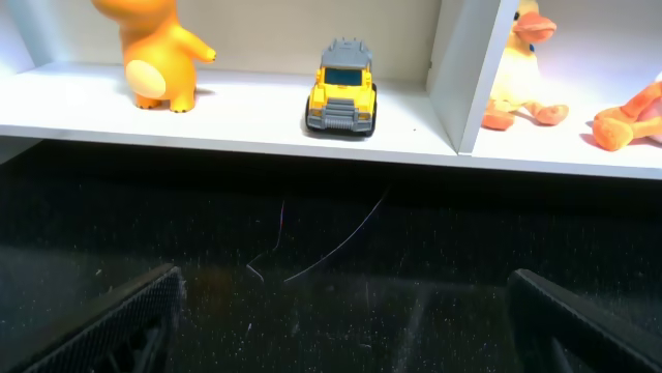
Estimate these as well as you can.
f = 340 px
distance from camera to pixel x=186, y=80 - 331 millimetres.
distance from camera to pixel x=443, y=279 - 296 millimetres.
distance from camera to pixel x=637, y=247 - 343 millimetres.
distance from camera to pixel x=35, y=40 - 433 millimetres.
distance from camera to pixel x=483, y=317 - 265 millimetres.
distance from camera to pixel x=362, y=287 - 285 millimetres.
